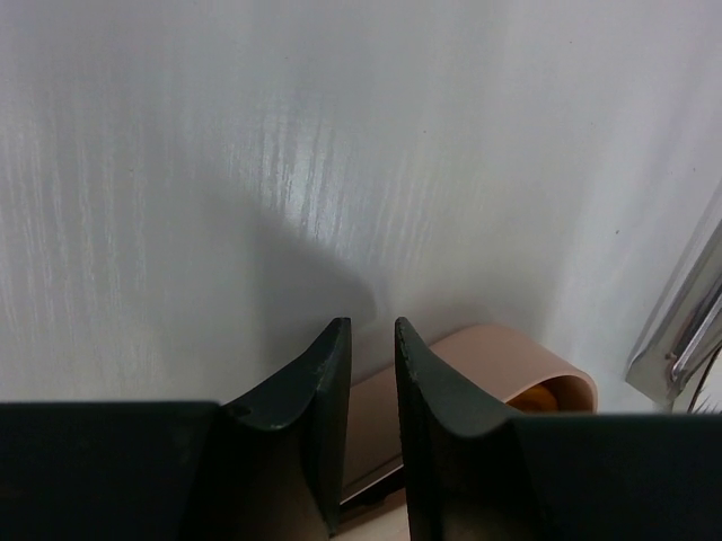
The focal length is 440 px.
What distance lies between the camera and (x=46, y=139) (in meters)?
0.094

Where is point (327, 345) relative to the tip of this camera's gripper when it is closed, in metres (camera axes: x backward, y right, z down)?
(0.033, -0.011, 0.000)

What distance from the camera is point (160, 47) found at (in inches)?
3.83

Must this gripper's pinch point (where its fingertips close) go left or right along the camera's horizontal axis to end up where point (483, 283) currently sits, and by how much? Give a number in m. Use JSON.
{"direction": "right", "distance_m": 0.046}

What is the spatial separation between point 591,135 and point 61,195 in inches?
7.04

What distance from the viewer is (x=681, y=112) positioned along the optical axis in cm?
19.4

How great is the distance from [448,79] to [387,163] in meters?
0.032

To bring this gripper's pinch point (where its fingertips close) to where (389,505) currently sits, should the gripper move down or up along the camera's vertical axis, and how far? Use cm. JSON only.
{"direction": "down", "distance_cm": 4.7}

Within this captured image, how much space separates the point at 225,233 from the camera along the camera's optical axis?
0.121 m

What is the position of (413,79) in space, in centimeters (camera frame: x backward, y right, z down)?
(-12.9, 1.4, -5.6)

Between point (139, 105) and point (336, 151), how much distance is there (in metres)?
0.051

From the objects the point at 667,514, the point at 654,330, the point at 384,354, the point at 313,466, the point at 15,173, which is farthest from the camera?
the point at 654,330

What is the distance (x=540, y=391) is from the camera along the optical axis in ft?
0.582

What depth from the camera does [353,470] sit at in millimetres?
131

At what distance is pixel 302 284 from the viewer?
0.139 metres

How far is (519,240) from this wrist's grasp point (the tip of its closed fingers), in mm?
74

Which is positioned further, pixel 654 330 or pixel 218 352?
pixel 654 330

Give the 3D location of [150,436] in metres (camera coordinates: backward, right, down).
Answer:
(-0.032, -0.016, 0.012)

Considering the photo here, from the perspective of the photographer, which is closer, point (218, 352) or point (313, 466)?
point (313, 466)

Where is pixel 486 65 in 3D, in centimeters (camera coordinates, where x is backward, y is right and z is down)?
(-13.8, 3.8, -6.5)

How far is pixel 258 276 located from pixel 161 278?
2.7 centimetres

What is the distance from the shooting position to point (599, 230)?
0.658ft

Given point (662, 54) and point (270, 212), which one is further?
point (662, 54)

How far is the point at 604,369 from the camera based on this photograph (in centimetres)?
25.6

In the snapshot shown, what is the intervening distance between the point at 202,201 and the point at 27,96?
41 mm

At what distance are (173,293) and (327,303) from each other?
0.048m

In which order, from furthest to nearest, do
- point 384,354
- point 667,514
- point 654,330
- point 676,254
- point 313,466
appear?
point 654,330
point 676,254
point 384,354
point 313,466
point 667,514
